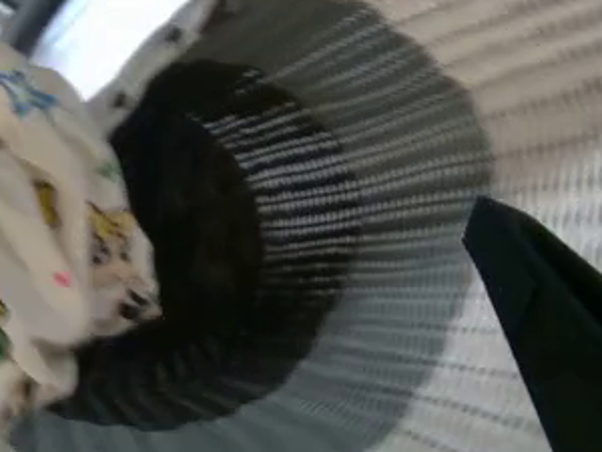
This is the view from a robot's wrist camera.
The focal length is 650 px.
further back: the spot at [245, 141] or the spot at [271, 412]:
the spot at [245, 141]
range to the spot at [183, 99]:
65.7 cm
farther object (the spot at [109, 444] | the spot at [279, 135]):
the spot at [279, 135]
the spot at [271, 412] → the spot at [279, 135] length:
28.2 cm
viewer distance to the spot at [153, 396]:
66.5 cm
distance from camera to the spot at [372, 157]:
67.4 cm
